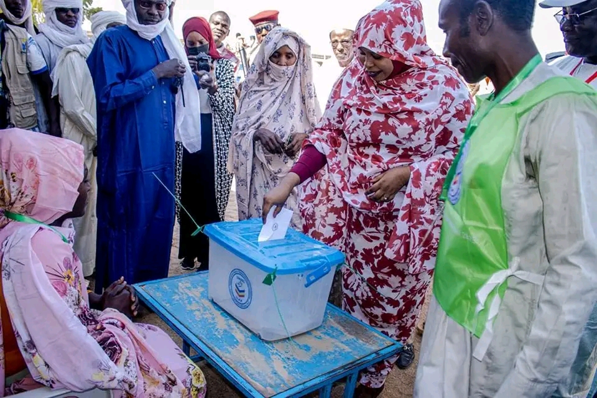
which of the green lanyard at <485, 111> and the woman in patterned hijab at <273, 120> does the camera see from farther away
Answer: woman in patterned hijab
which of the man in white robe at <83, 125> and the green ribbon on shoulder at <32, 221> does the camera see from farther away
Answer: man in white robe
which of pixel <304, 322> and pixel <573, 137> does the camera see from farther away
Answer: pixel <304, 322>
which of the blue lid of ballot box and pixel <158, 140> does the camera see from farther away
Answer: pixel <158, 140>
